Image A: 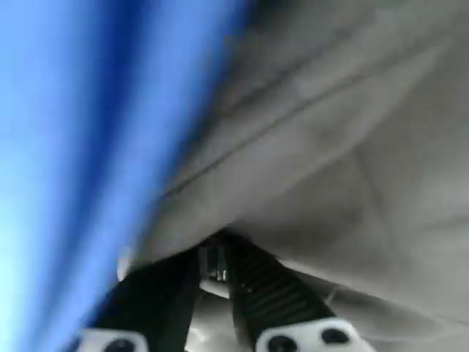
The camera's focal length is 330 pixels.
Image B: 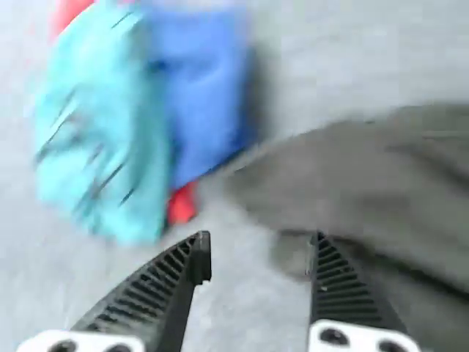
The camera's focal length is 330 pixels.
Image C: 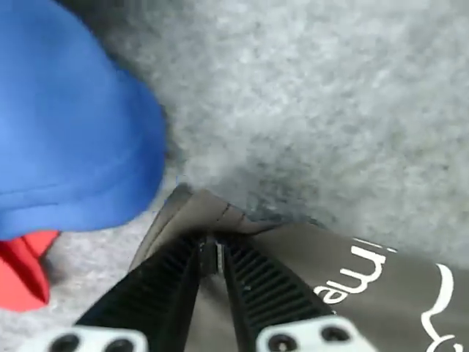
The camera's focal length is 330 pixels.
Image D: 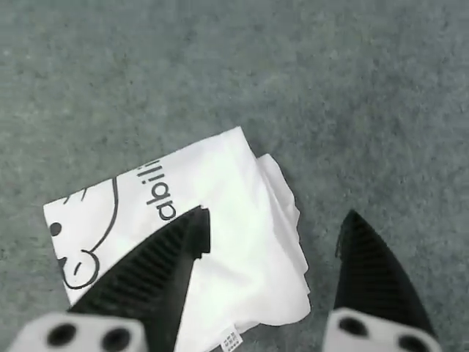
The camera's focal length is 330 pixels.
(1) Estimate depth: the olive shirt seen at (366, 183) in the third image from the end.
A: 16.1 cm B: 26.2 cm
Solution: B: 26.2 cm
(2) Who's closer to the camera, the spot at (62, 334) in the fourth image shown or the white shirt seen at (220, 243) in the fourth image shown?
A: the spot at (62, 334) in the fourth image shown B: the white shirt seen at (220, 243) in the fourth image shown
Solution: A: the spot at (62, 334) in the fourth image shown
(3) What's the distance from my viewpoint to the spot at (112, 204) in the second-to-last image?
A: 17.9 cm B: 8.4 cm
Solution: B: 8.4 cm
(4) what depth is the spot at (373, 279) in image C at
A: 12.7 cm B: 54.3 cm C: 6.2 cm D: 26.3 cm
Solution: A: 12.7 cm
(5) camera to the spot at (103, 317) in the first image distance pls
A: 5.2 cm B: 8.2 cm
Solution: B: 8.2 cm
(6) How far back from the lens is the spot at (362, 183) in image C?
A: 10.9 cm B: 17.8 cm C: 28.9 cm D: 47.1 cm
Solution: A: 10.9 cm
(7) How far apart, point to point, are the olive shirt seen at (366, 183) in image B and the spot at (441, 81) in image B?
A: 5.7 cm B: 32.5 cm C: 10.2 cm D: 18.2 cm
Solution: C: 10.2 cm
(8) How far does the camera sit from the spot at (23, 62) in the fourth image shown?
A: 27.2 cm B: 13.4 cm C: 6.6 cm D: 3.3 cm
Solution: A: 27.2 cm
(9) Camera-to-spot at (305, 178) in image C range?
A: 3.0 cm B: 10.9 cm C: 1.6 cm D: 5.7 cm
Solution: B: 10.9 cm
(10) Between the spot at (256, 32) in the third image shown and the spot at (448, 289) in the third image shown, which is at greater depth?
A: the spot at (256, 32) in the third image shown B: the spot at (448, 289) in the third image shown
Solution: B: the spot at (448, 289) in the third image shown
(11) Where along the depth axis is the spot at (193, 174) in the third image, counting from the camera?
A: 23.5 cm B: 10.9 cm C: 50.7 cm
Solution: B: 10.9 cm
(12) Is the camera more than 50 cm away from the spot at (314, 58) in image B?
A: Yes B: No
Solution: B: No
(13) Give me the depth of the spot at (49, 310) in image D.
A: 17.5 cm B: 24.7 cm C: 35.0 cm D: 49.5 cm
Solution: B: 24.7 cm
